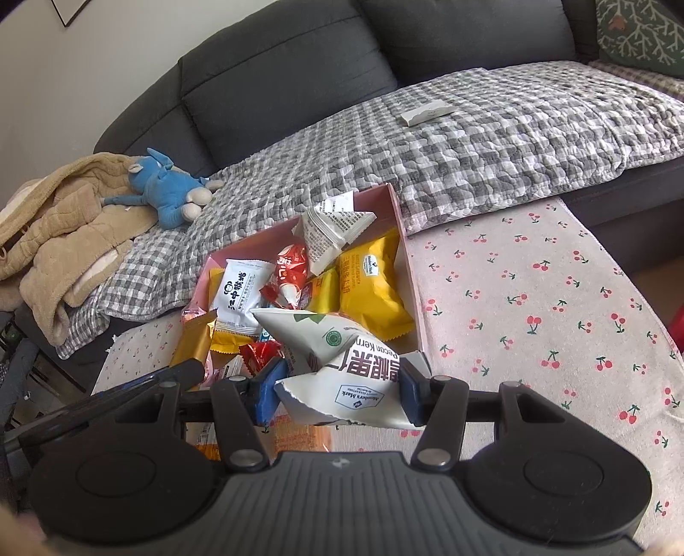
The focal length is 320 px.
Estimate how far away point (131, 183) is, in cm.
72.6
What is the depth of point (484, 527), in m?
0.04
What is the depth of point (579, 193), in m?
0.28
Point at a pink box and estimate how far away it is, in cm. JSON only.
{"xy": [378, 199], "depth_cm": 33.1}
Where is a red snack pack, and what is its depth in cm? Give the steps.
Pixel: (283, 288)
Opposite edges: (274, 270), (306, 281)
Apparent span = √((306 − 274)² + (281 − 270)²) = 34 px
True span ≈ 3.1 cm
Distance = focal length × true span / apparent span = 320 × 3.1 / 34 = 29.2 cm
